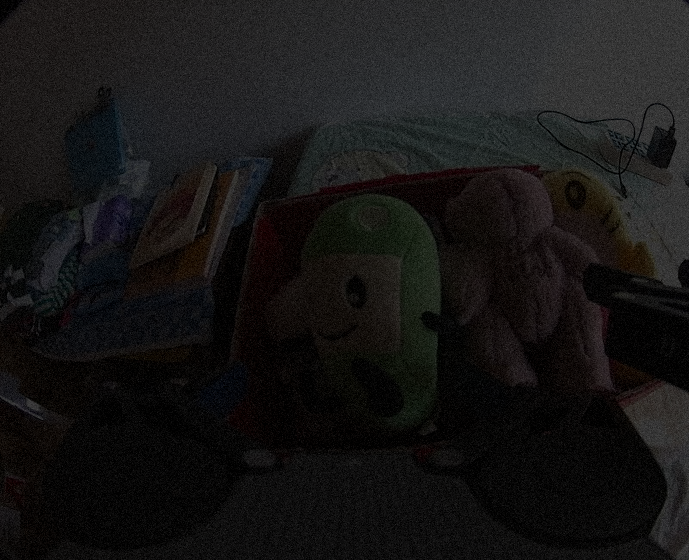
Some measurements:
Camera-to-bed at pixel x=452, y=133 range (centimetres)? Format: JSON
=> {"result_cm": 49.3}
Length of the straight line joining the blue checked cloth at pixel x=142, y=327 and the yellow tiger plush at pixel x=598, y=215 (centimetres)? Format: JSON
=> {"result_cm": 51.7}
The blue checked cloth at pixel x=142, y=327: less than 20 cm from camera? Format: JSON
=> {"result": false}
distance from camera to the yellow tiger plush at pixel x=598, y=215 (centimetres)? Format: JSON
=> {"result_cm": 15.5}
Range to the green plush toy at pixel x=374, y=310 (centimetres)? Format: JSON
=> {"result_cm": 14.0}
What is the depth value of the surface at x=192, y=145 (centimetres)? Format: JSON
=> {"result_cm": 61.2}
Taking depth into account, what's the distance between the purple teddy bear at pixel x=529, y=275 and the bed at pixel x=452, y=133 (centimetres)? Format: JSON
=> {"result_cm": 43.7}
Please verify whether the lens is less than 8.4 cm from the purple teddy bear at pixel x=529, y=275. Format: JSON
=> {"result": false}
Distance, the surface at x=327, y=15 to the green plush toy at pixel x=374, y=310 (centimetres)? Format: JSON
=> {"result_cm": 54.0}
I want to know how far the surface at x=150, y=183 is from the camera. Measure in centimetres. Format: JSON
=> {"result_cm": 61.8}
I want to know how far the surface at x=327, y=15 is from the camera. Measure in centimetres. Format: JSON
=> {"result_cm": 39.8}
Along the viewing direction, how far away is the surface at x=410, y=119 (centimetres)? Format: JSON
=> {"result_cm": 54.1}
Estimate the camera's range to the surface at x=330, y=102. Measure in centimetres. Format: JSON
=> {"result_cm": 54.4}
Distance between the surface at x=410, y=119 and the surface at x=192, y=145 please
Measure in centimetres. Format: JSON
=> {"result_cm": 48.1}
